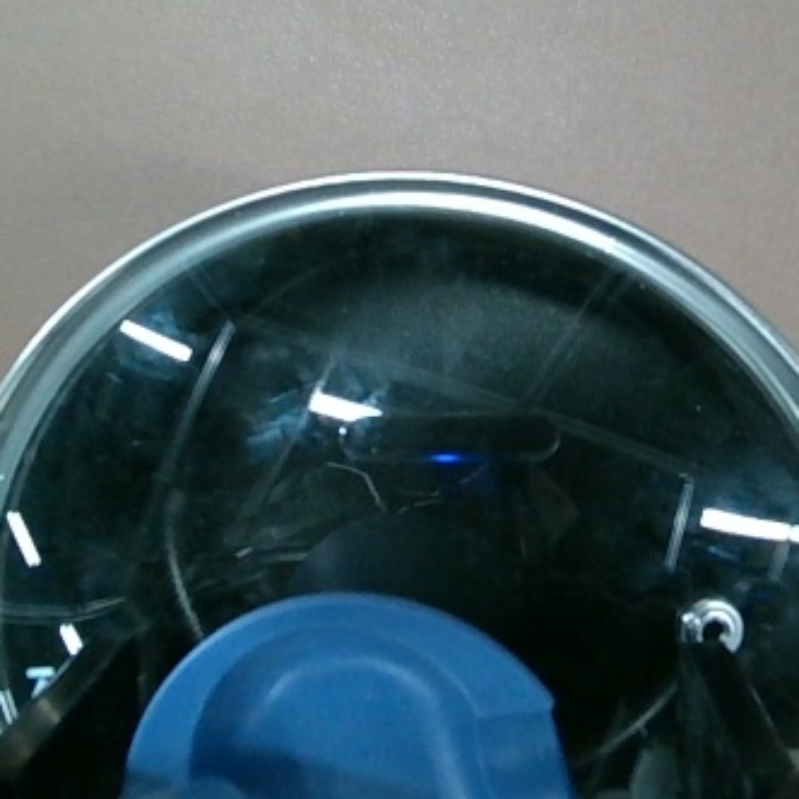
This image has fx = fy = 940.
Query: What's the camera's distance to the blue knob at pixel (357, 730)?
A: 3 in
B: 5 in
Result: B
